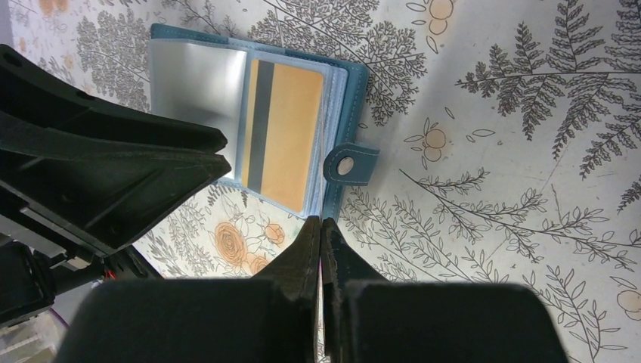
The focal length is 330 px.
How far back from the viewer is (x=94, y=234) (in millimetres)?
171

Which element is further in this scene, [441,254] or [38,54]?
[38,54]

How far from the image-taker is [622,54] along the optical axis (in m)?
0.119

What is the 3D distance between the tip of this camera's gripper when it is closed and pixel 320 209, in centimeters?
5.3

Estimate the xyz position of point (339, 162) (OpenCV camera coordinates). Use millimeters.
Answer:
(7, -11, 159)

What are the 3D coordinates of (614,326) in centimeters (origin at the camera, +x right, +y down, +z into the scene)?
(12.6, 6.1, 14.0)

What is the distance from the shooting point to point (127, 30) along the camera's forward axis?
29.1cm

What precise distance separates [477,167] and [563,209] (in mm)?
39

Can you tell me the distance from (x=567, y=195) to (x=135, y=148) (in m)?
0.203

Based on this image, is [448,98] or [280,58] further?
[280,58]

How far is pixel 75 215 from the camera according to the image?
0.541 ft

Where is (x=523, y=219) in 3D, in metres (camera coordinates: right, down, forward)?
(0.092, 0.016, 0.150)

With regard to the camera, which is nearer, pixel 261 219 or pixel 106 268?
pixel 261 219

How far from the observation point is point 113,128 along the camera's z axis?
0.609ft

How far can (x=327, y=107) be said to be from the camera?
17.8 centimetres

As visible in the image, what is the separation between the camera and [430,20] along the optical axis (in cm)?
15.2

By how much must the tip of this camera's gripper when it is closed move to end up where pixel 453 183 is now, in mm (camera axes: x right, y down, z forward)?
(66, -19, 14)

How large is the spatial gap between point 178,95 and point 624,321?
27.0 cm

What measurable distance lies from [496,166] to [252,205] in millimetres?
169

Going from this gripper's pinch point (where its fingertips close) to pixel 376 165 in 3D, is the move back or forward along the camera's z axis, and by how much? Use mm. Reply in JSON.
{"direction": "forward", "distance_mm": 36}

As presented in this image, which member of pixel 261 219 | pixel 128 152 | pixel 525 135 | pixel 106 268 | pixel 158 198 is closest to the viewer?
pixel 525 135

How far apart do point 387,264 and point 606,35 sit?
0.144m

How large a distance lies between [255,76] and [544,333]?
0.197 m

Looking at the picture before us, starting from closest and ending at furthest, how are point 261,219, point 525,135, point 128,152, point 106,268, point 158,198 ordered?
point 525,135 → point 128,152 → point 158,198 → point 261,219 → point 106,268

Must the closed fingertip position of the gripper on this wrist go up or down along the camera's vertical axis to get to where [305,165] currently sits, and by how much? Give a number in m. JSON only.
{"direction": "up", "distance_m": 0.030}

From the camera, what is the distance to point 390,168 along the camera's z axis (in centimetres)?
18.1

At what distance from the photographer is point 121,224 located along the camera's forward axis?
18.5 cm
